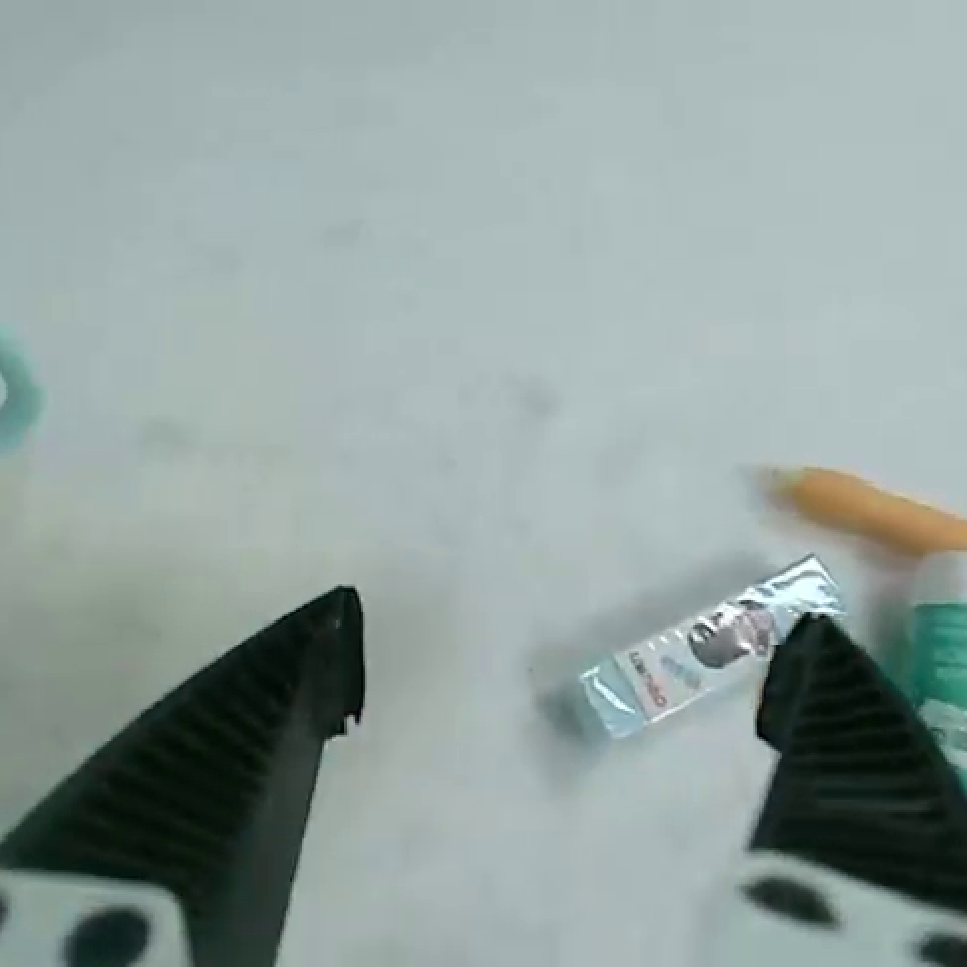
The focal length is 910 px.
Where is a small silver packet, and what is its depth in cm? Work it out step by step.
Pixel: (647, 679)
Edge pixels: (567, 718), (837, 586)
Size in pixels = sqrt((837 - 567)^2 + (718 - 586)^2) = 301 px
Real size: about 6.8 cm
Depth = focal length * real size / size in pixels = 910 * 6.8 / 301 = 20.6 cm
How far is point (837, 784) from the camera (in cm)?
8.9
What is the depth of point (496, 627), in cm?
20.4
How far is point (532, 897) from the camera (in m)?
0.184
